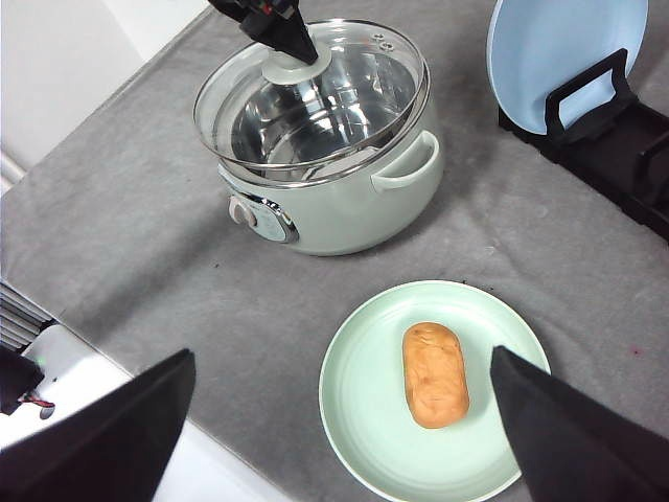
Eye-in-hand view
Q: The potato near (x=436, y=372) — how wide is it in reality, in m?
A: Best guess: 0.050 m.
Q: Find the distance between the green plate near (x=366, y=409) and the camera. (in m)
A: It's roughly 0.431 m from the lens.
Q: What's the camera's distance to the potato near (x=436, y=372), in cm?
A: Maybe 39.2 cm.
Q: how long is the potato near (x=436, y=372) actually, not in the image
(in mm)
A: It measures roughly 89 mm.
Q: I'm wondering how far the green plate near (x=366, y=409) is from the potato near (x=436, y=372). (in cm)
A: I get 8.1 cm.
